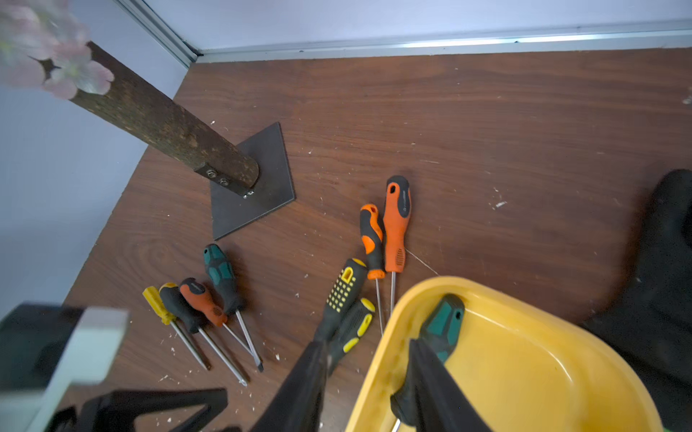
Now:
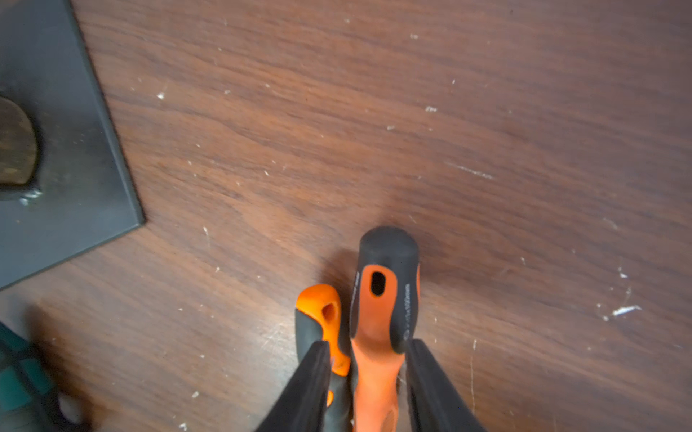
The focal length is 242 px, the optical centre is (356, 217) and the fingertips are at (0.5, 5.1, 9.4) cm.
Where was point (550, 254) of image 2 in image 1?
[465, 186]
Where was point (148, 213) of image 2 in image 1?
[297, 195]
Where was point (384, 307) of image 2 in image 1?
[395, 198]
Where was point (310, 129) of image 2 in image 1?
[367, 156]
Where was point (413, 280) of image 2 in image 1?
[406, 190]
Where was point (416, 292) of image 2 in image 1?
[406, 195]
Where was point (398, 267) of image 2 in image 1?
[400, 184]
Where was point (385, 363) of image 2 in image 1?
[397, 222]
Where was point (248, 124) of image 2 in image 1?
[343, 157]
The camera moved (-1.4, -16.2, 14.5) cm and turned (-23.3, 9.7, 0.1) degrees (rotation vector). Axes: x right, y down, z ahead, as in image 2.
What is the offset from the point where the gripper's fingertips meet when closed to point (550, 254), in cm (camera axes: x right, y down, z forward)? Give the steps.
Same point in image 1: (465, 186)
Lens distortion: small
Without the rotation = (465, 186) rotated by (23.3, -9.7, -0.1) degrees = (430, 79)
Parallax in y = 79 - 254 = -175 px
Pixels from centre = 79 - 217 = -138 px
Depth = (focal length * move down - pixels from centre * move ahead) / parallax = (242 * (-16.2) - (-138) * 14.5) / (-175) = (-3920.4 - (-2001)) / (-175) = -1919.4 / (-175) = 11.0 cm
Right of the camera = (x - centre x) * depth / focal length = (550 - 356) * 11.0 / 242 = 8.8 cm
Down from the camera = (y - centre y) * depth / focal length = (254 - 217) * 11.0 / 242 = 1.7 cm
Offset = (right, down, depth) - fingertips = (8.8, 1.7, 11.0) - (0.5, 5.1, 9.4) = (8.3, -3.4, 1.6) cm
Between the fingers? no
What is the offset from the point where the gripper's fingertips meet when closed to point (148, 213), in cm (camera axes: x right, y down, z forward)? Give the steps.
Same point in image 1: (297, 195)
Lens distortion: small
Without the rotation = (297, 195) rotated by (23.3, -9.7, -0.1) degrees = (239, 80)
Parallax in y = 80 - 213 = -133 px
Pixels from centre = 80 - 217 = -137 px
Depth = (focal length * move down - pixels from centre * move ahead) / parallax = (242 * (-16.2) - (-137) * 14.5) / (-133) = (-3920.4 - (-1986.5)) / (-133) = -1933.9 / (-133) = 14.5 cm
Right of the camera = (x - centre x) * depth / focal length = (148 - 356) * 14.5 / 242 = -12.5 cm
Down from the camera = (y - centre y) * depth / focal length = (213 - 217) * 14.5 / 242 = -0.2 cm
Offset = (right, down, depth) - fingertips = (-12.5, -0.2, 14.5) - (0.5, 5.1, 9.4) = (-13.0, -5.3, 5.1) cm
Between the fingers? no
